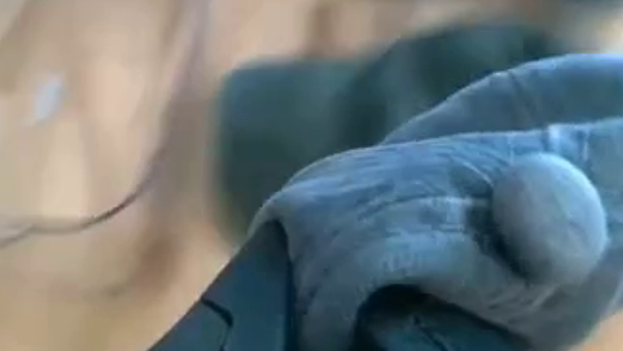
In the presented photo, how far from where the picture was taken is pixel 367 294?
0.257ft

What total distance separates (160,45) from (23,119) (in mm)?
105

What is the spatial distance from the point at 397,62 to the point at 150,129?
157 mm

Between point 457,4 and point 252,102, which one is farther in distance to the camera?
point 457,4

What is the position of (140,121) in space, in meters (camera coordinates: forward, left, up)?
(0.381, 0.108, 0.034)

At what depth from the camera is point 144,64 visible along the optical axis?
40.5cm

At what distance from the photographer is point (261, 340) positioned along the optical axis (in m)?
0.07

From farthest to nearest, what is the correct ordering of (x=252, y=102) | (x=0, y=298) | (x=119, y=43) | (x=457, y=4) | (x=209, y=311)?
(x=457, y=4), (x=119, y=43), (x=252, y=102), (x=0, y=298), (x=209, y=311)

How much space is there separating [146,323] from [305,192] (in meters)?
0.24

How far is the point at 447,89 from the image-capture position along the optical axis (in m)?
0.38

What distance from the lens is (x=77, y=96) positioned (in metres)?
0.38

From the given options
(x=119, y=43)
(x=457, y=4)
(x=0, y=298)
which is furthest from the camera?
(x=457, y=4)

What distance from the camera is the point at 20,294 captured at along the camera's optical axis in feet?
1.03

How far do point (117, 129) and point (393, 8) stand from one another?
226 mm

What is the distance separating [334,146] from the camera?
34.5cm

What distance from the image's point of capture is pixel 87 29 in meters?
0.41

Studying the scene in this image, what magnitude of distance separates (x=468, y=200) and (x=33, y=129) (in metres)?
0.34

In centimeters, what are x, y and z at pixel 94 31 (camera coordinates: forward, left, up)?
(41.2, 15.1, 10.0)

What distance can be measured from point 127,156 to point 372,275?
312 mm

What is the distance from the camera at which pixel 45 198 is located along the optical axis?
13.53 inches

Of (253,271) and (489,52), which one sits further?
(489,52)

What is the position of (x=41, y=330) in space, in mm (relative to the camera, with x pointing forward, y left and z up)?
(307, 138, -79)
